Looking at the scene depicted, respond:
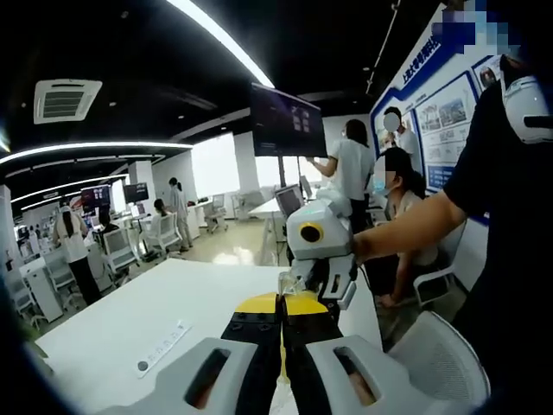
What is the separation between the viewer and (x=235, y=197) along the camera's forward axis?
16.834ft

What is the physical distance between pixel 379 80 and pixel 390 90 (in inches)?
16.37

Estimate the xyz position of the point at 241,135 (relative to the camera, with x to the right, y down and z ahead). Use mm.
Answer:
(-1127, -2088, 4944)

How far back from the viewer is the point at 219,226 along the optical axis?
4657 millimetres

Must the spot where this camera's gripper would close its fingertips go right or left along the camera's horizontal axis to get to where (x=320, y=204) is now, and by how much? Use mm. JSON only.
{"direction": "right", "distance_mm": 51}

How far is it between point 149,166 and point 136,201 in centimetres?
339.0

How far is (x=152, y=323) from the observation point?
0.435 meters

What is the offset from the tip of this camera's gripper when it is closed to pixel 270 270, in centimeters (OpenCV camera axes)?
(-4.1, 24.2, 69.3)

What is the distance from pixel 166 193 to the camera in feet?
18.391

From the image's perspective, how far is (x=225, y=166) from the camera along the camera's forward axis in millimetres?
5167

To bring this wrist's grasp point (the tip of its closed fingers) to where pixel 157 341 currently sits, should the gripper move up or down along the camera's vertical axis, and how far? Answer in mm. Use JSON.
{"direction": "down", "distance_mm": 374}

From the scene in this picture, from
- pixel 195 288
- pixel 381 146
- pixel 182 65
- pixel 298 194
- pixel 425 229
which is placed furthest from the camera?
pixel 381 146

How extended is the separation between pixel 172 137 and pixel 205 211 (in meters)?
2.358

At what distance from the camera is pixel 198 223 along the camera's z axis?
14.648 ft

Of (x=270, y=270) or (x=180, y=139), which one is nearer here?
(x=270, y=270)

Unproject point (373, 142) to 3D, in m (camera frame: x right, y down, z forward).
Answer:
(2.359, -1.641, 3.981)

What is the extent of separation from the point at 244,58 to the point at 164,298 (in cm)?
222.6

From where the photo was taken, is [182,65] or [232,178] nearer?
[182,65]

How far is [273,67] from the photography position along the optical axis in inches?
89.14

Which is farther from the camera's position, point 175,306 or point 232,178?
point 232,178

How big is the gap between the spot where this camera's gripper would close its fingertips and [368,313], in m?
0.493

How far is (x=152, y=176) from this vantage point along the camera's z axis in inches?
211.85

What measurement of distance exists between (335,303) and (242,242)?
347.3 cm

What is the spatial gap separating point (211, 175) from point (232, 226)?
1.791 metres

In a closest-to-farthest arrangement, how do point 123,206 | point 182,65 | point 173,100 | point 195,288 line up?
point 195,288, point 182,65, point 173,100, point 123,206

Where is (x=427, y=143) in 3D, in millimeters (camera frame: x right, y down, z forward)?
(1763, -759, 1564)

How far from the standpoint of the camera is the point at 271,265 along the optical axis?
2.465 m
